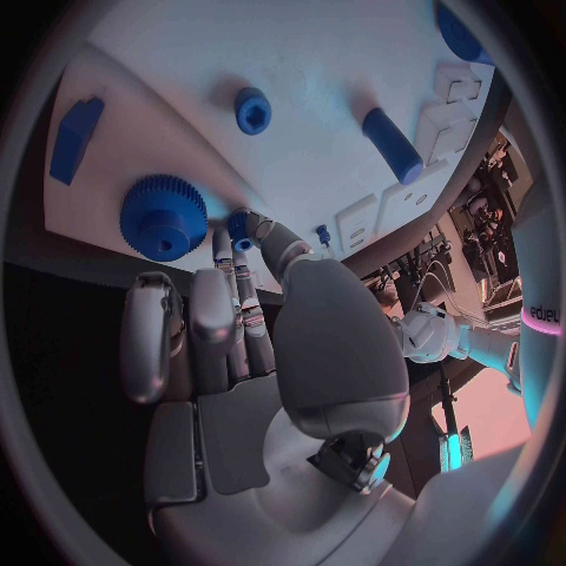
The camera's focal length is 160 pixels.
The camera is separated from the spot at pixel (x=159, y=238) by 80 millimeters.
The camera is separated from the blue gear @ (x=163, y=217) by 74 millimeters.
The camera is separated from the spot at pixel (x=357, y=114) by 63 millimeters.
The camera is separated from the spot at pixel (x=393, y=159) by 59 millimeters.
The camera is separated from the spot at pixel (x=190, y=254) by 140 millimeters.
